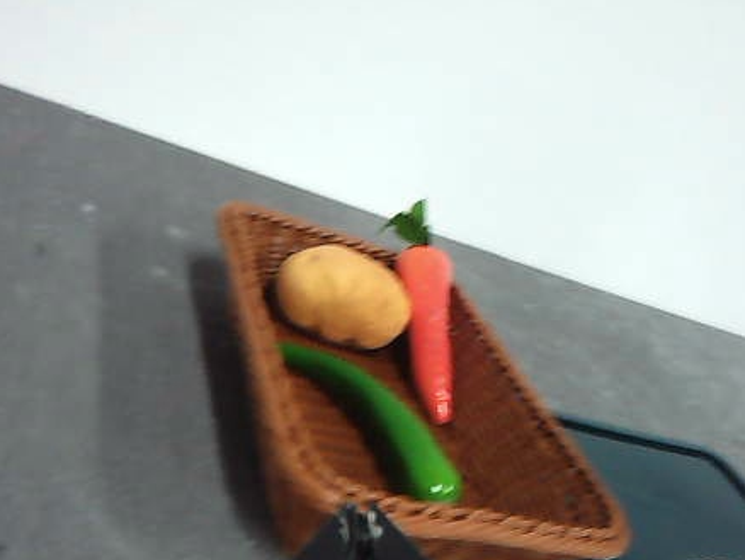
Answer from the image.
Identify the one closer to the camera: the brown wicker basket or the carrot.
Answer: The brown wicker basket.
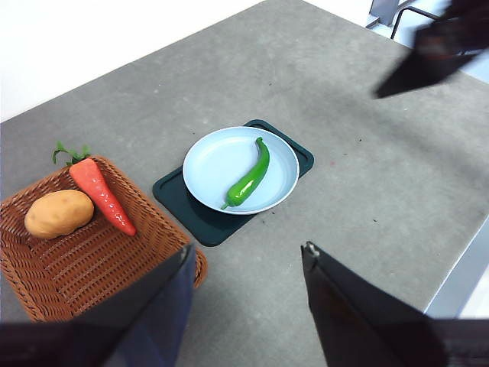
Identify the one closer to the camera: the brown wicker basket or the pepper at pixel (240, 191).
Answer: The brown wicker basket.
